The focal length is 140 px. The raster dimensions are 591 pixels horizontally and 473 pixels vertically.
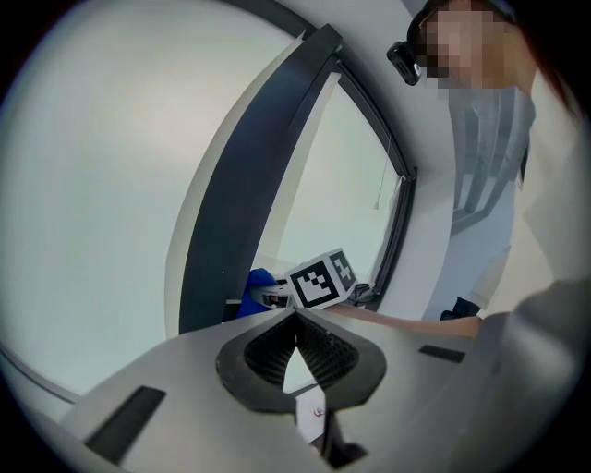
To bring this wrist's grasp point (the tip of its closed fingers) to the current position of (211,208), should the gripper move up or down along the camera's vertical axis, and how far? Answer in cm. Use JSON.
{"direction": "up", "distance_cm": 9.4}

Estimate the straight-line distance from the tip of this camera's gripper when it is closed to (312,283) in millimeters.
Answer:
64

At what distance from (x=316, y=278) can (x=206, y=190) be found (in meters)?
0.19

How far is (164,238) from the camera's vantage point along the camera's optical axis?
19.9 centimetres

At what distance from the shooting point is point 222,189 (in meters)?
0.18

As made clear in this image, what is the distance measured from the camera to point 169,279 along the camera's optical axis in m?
0.21

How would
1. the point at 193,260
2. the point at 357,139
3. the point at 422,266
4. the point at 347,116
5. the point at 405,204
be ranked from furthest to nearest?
the point at 405,204 → the point at 422,266 → the point at 357,139 → the point at 347,116 → the point at 193,260

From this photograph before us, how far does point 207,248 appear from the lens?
0.18 m

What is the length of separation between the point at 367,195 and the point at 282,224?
0.44 metres

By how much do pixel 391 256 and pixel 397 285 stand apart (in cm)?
18.1

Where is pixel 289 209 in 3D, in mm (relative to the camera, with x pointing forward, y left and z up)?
(371, 15, 76)

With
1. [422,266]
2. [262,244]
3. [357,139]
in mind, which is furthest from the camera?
[422,266]

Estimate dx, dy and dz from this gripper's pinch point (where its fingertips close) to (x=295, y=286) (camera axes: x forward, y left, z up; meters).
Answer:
(0.071, 0.008, -0.013)

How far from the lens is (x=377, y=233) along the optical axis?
2.305 ft

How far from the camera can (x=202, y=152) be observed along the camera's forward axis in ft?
0.67

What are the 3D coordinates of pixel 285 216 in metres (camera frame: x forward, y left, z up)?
(0.370, 0.025, 0.056)

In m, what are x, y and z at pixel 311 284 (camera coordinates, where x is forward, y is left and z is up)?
(0.172, -0.021, -0.060)

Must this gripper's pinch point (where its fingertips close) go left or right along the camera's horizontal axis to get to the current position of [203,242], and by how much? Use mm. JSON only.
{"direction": "left", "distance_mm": 137}

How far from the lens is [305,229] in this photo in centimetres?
41.7

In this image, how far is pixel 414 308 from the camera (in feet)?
1.88

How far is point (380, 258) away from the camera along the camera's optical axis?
29.39 inches

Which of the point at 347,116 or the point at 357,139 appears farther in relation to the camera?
the point at 357,139

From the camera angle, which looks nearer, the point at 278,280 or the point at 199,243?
the point at 199,243

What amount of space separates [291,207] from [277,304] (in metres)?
0.25

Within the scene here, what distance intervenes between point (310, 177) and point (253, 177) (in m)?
0.23

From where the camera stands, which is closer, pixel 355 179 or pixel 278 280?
pixel 278 280

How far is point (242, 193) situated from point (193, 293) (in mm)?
172
